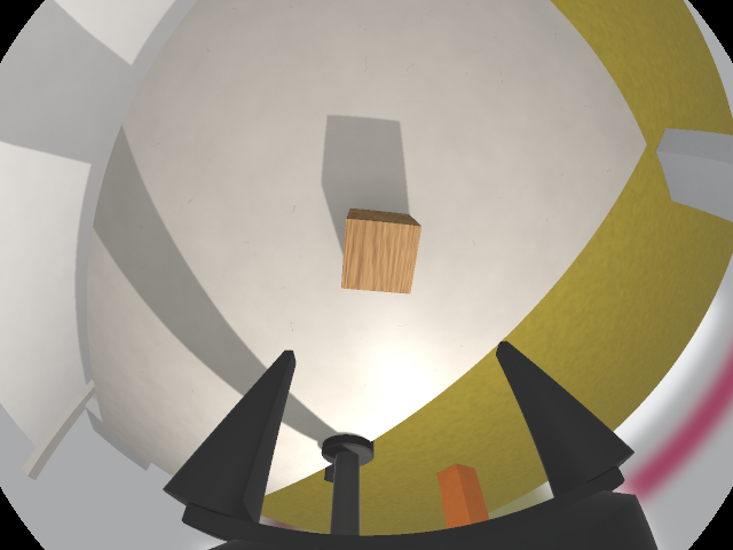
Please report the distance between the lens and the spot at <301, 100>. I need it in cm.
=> 20.0
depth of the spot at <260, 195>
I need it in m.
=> 0.234
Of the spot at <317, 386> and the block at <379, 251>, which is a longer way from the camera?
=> spot at <317, 386>
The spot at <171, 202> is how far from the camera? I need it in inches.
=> 9.1
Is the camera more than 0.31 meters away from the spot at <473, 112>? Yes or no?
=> No.
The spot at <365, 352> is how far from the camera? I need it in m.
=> 0.304
